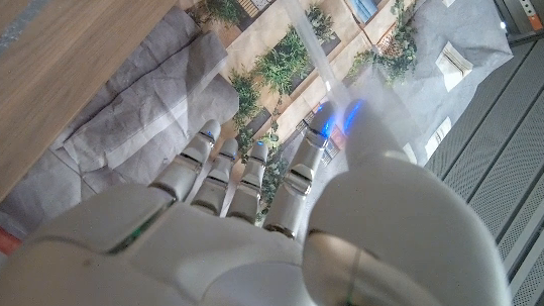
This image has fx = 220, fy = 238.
Using depth, how far is the point at <1, 232> from the point at <315, 75>? In m, please. Answer in a sentence.
=> As the crow flies, the point at <1, 232> to the point at <315, 75> is 0.833 metres.
Using depth, how far is the point at <11, 4> from the point at <474, 11>? In m, please. Answer in a sentence.
=> As the crow flies, the point at <11, 4> to the point at <474, 11> is 1.164 metres.
Using depth, how far is the point at <456, 58> from the point at <223, 134>? In m, please. Answer in a sentence.
=> As the crow flies, the point at <456, 58> to the point at <223, 134> is 0.785 metres.
